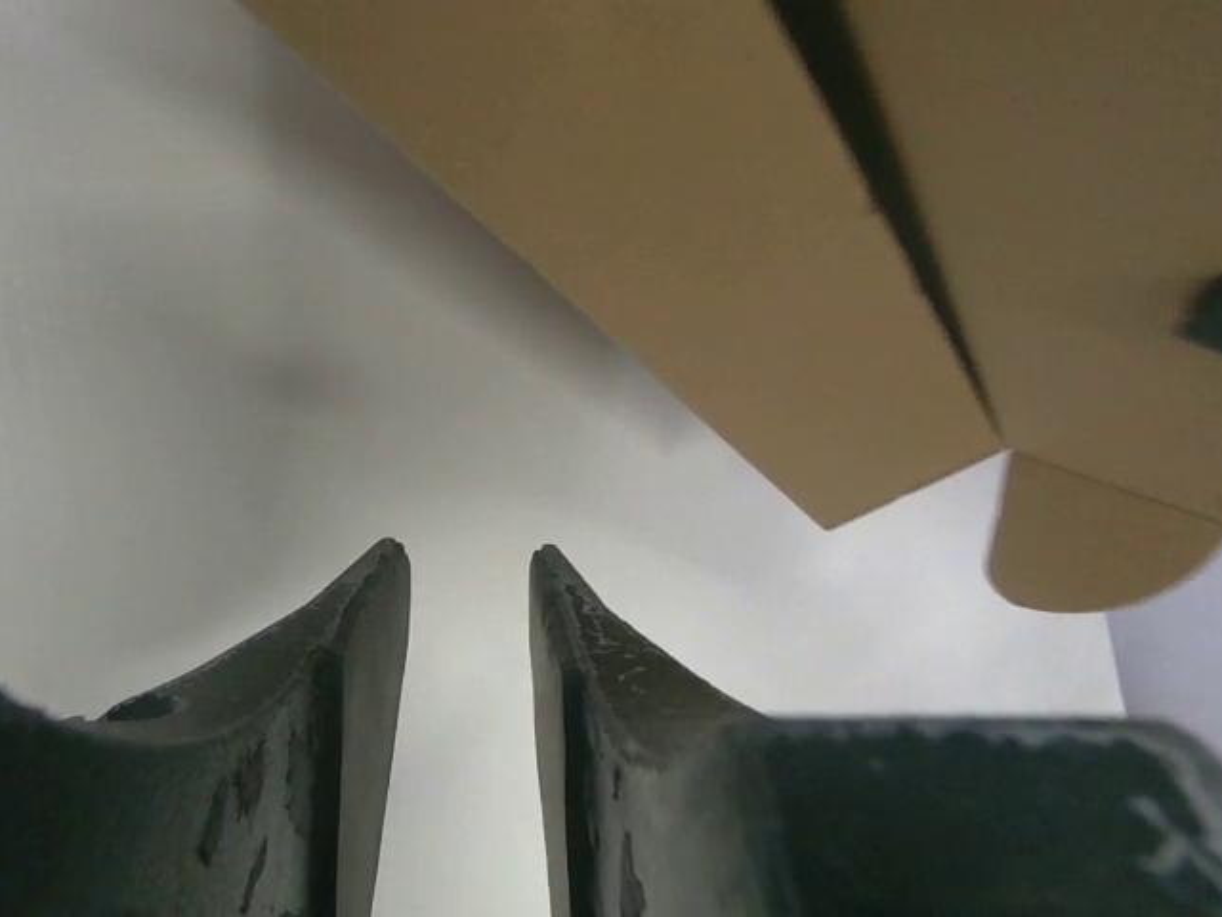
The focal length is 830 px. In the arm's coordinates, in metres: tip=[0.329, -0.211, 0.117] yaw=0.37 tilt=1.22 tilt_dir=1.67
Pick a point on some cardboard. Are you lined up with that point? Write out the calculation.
Cardboard: at (617, 123)
Where the gripper would land if lowered straight down: (255, 595)
Error right in the picture ~ 0.003 m
Error up in the picture ~ 0.071 m
Picture right, in the arm's axes = (cos(yaw), sin(yaw)) = (cos(0.37), sin(0.37)) = (0.932, 0.362)
Picture up, in the arm's axes = (-sin(yaw), cos(yaw)) = (-0.362, 0.932)
Move = error right * picture right + error up * picture up = 0.003 * (0.932, 0.362) + 0.071 * (-0.362, 0.932) = (-0.023, 0.067) m
Goal = tip + move = (0.329, -0.211) + (-0.023, 0.067) = (0.306, -0.144) m
Length of the move = sqrt((-0.023)**2 + 0.067**2) = 0.071 m
Lined up (within 0.02 m)? 0.071 >= 0.02, so no
